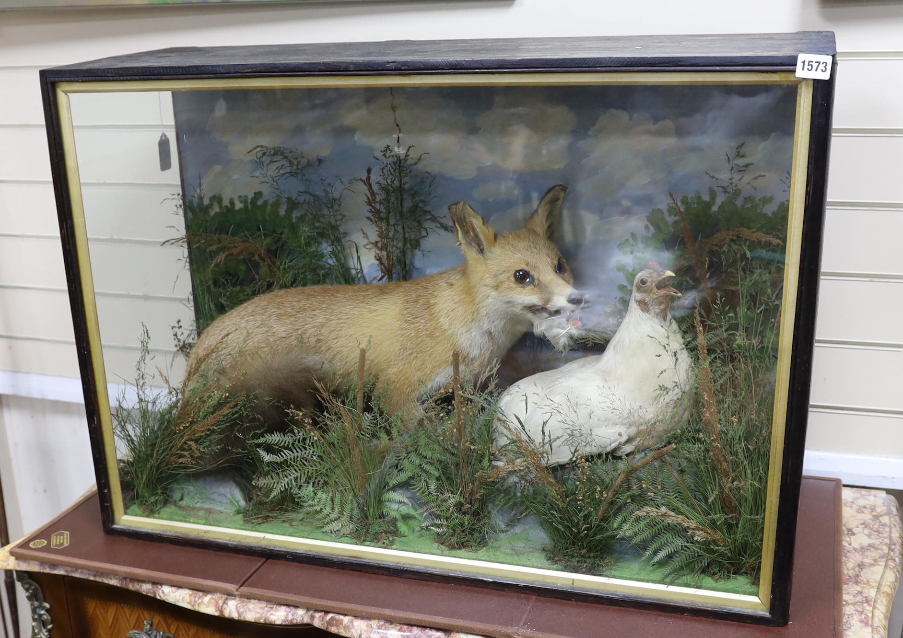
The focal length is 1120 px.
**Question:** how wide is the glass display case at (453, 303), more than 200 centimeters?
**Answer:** No.

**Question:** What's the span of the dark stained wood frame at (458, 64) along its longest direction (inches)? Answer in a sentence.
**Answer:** Judging from the image, the dark stained wood frame at (458, 64) is about 38 inches long.

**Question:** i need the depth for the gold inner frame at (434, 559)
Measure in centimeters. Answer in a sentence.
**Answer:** From the lens, the gold inner frame at (434, 559) is about 153 centimeters away.

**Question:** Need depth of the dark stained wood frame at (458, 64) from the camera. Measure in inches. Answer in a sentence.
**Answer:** In this image, the depth of the dark stained wood frame at (458, 64) is roughly 54 inches.

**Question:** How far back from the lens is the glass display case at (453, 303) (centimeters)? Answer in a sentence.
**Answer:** Relative to the camera, the glass display case at (453, 303) sits at a depth of 152 centimeters.

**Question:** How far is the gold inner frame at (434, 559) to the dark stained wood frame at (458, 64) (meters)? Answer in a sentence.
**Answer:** Measured in 3D, the distance from the gold inner frame at (434, 559) to the dark stained wood frame at (458, 64) is 0.66 meters.

